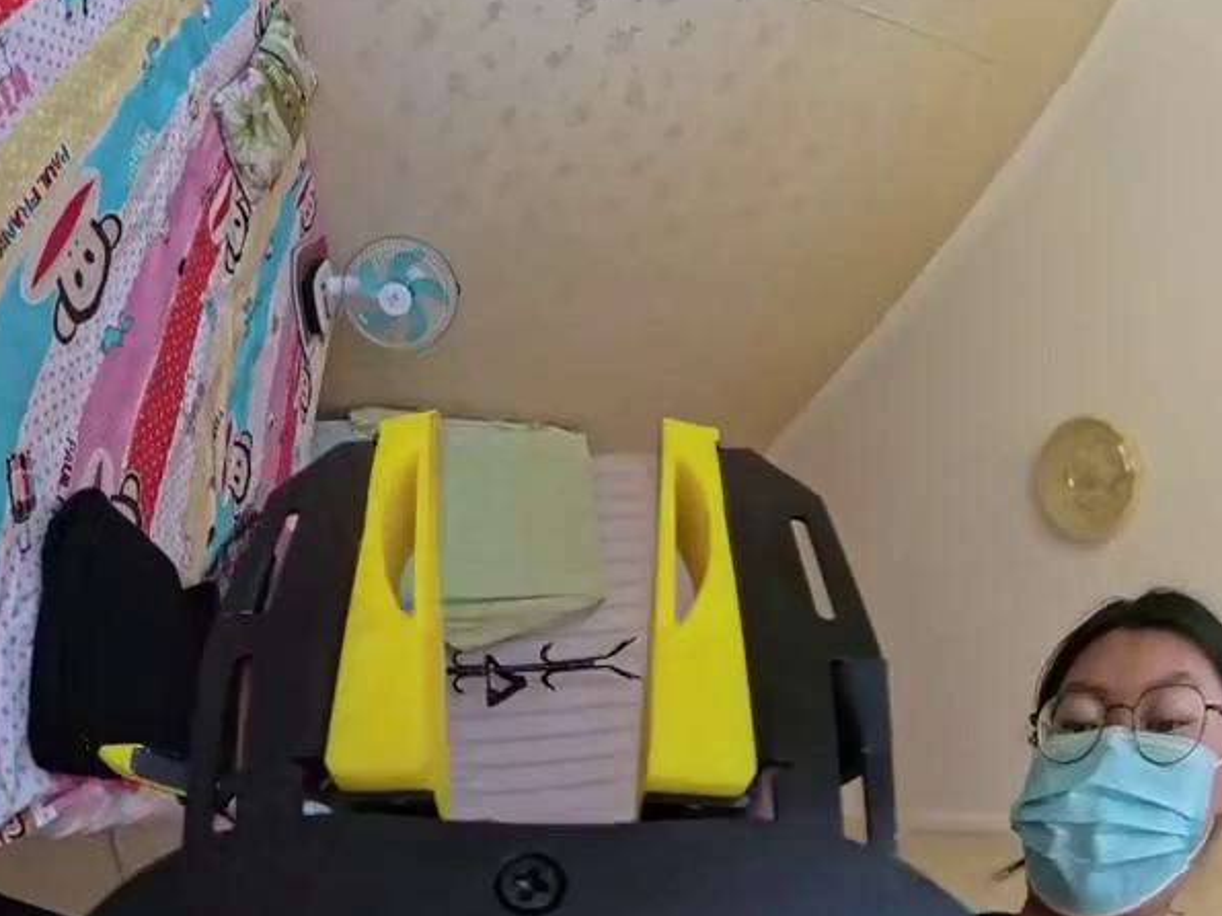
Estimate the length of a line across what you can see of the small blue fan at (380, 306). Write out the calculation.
Real size ≈ 36.4 cm
Edge pixels: (377, 344), (386, 240)
Size in the image = √((386 − 377)² + (344 − 240)²) = 104 px
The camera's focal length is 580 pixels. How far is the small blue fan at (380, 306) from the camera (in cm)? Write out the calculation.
Depth = focal length × real size / size in the image = 580 × 36.4 / 104 = 203.0 cm
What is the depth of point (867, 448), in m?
2.890
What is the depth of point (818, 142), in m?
1.846
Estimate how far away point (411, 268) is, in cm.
187.5
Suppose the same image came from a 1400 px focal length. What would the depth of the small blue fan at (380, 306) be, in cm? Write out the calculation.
Depth = focal length × real size / size in the image = 1400 × 36.4 / 104 = 490.0 cm
